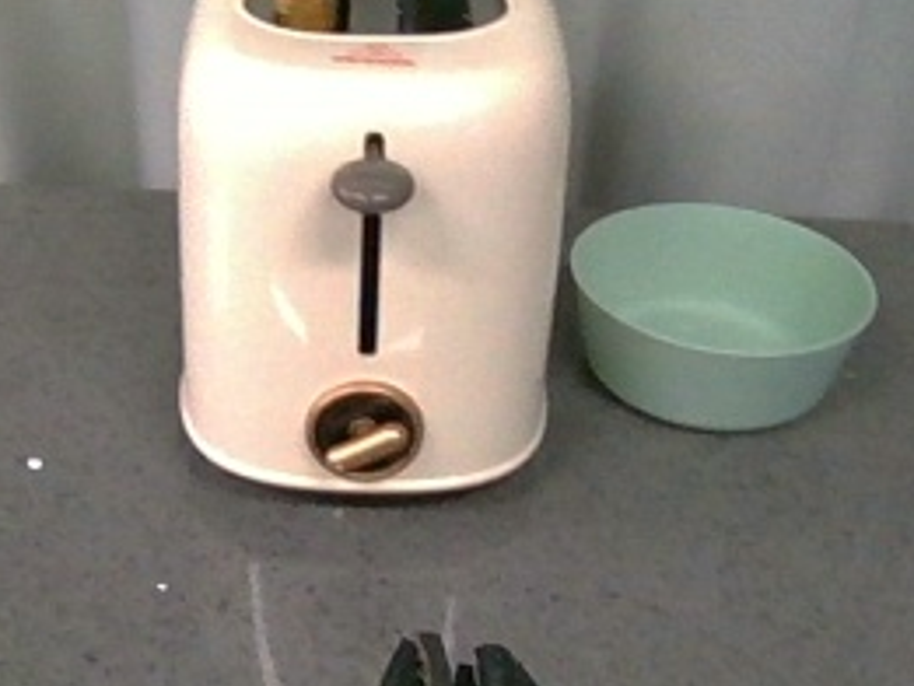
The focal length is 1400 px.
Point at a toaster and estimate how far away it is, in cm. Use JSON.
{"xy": [369, 166], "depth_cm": 40.4}
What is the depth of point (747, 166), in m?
0.688
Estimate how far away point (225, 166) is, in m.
0.432
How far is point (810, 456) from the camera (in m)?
0.536
